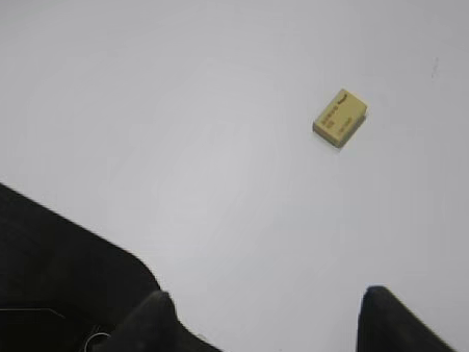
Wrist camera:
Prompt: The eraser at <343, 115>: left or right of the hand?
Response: right

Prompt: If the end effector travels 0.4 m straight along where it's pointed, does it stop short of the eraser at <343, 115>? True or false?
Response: false

